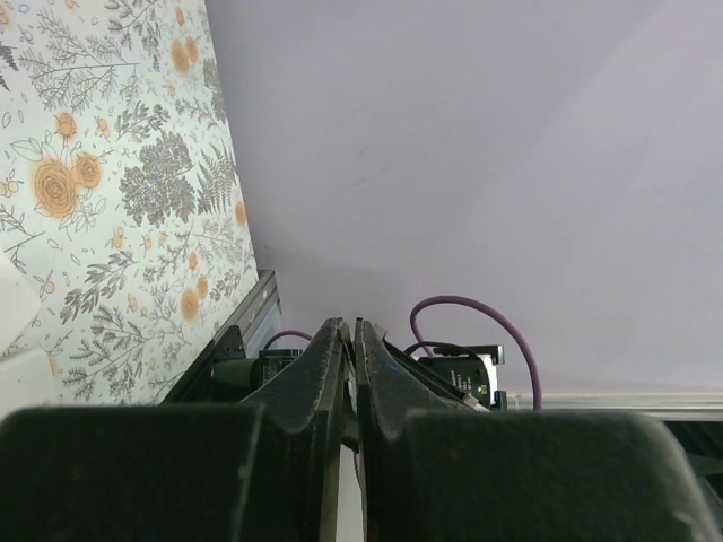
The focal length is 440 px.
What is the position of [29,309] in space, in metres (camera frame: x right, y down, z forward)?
(-0.216, 0.023, 0.293)

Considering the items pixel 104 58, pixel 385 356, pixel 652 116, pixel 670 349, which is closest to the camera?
pixel 385 356

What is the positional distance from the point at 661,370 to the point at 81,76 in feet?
3.23

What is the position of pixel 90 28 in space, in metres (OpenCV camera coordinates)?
(-0.232, -0.219, 0.388)

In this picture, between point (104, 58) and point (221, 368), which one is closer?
point (104, 58)

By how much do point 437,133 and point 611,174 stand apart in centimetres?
27.9

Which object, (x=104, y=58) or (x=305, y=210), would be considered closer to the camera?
(x=104, y=58)

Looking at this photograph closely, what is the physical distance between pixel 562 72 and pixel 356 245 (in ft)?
1.35

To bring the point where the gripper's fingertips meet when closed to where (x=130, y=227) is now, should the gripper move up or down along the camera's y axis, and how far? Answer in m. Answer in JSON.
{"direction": "up", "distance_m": 0.064}

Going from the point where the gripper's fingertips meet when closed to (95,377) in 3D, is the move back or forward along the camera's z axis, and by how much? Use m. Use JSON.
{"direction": "forward", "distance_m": 0.223}

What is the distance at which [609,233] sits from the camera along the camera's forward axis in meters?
0.72

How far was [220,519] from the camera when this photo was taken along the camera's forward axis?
0.03 metres

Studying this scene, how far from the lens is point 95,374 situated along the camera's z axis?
373mm

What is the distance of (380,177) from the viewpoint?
2.409 feet

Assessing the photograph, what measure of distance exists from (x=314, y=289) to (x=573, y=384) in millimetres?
531

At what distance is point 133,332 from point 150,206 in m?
0.13

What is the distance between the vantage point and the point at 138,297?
0.44m

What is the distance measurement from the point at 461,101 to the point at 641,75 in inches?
9.95

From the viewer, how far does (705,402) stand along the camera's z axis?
814 mm

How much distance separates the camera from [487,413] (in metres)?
0.03

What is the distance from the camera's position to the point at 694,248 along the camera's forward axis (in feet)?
2.36

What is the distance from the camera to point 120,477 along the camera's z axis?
0.03 meters

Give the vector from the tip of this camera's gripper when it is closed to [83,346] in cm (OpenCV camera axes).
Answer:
(-22.1, 4.0, 21.2)

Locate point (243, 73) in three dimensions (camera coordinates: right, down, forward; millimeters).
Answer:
(-171, -315, 691)

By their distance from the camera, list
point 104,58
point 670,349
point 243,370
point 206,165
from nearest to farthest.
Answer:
point 104,58 < point 243,370 < point 206,165 < point 670,349

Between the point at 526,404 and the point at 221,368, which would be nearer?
the point at 221,368

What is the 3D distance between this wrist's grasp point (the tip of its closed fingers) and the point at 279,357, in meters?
0.41
